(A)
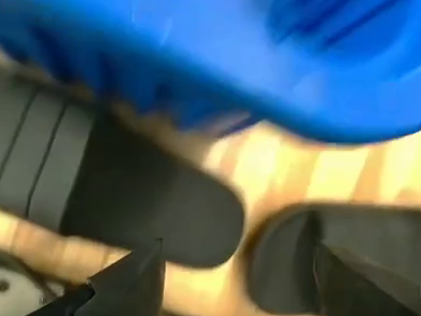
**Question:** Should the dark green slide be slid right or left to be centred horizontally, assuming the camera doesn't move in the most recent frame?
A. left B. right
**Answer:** B

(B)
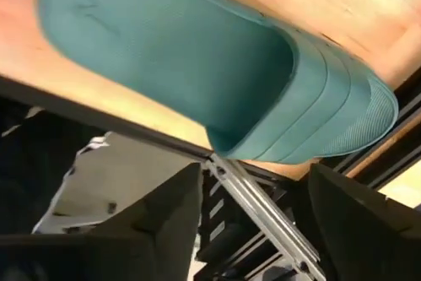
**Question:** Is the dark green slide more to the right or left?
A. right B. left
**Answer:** B

